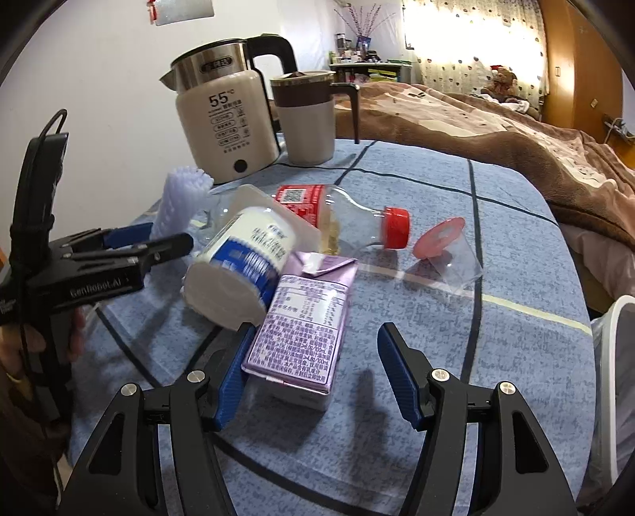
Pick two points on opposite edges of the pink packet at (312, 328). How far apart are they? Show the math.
Real span ~ 3.3 cm
Edges: (265, 317), (342, 335)
Apparent span = sqrt((342 - 265)**2 + (335 - 317)**2) = 79 px
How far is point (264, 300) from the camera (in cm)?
10.8
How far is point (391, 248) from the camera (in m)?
0.16
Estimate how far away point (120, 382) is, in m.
0.13
